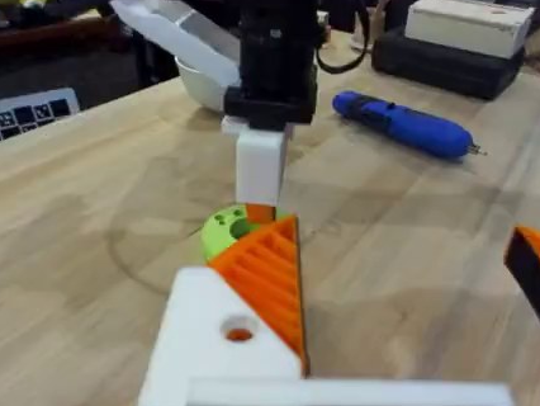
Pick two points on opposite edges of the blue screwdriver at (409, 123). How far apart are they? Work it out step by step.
True size ≈ 4.2 cm
Endpoints: (403, 142), (414, 111)
Size in pixels = √((414 − 403)² + (142 − 111)²) = 33 px
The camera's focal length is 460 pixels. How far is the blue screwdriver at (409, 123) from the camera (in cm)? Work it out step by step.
Distance from the camera = focal length × true size / size in pixels = 460 × 4.2 / 33 = 58.5 cm
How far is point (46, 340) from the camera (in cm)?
34.3
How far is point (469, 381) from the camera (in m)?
0.334
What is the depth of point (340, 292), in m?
0.397
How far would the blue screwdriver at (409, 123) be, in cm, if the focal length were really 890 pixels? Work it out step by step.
Distance from the camera = focal length × true size / size in pixels = 890 × 4.2 / 33 = 113.3 cm
